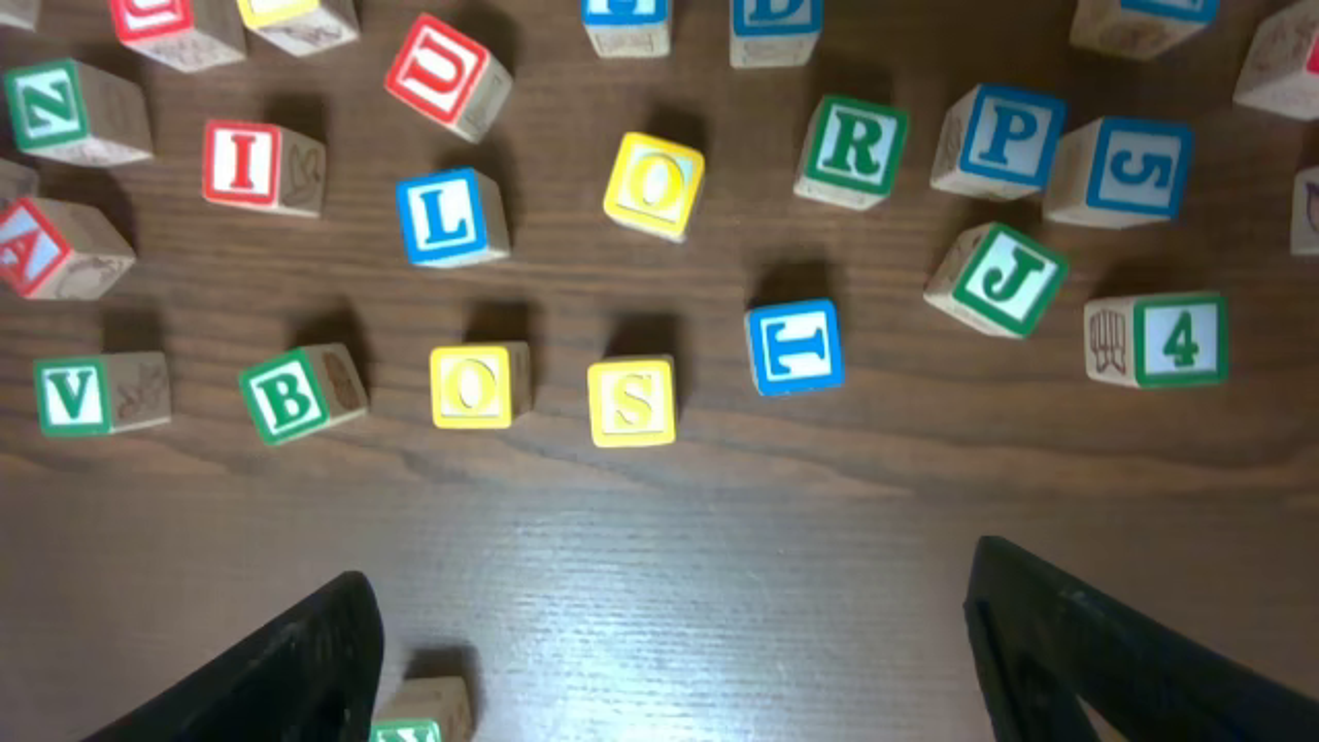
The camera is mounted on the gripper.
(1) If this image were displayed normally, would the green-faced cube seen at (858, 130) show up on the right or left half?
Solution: right
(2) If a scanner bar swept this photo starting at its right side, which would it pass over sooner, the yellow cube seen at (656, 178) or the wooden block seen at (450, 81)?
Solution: the yellow cube
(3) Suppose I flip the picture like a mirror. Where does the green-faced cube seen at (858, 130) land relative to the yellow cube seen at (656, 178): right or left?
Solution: left
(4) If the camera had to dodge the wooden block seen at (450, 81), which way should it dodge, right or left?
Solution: right
